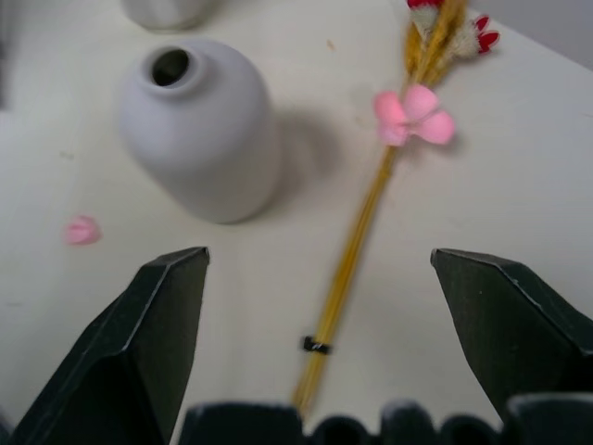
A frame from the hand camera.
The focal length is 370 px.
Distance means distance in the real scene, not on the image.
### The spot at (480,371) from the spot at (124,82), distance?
16.4cm

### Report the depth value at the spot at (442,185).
22.6cm

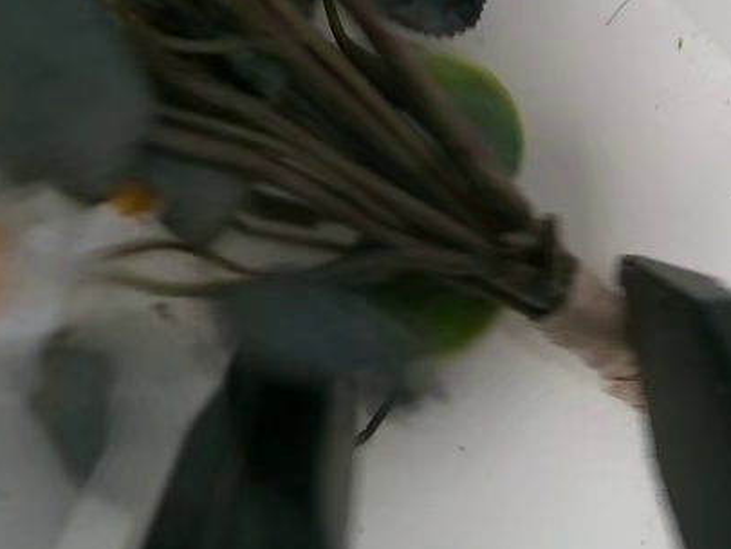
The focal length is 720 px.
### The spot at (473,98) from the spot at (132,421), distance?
6.9cm

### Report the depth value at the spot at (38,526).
10.7cm

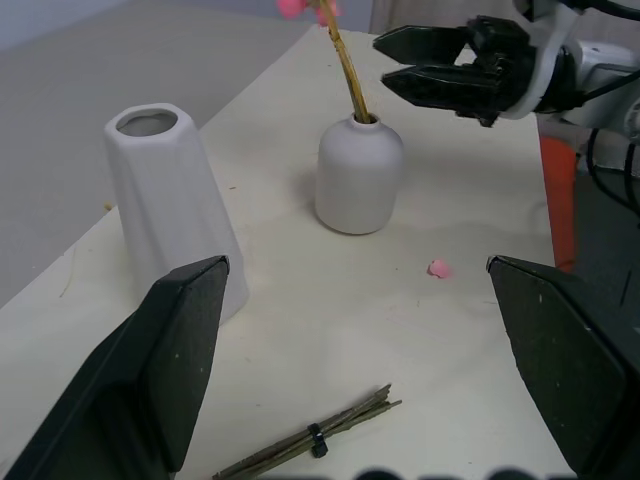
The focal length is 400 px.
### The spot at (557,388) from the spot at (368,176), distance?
23.5cm

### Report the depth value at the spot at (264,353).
25.9cm

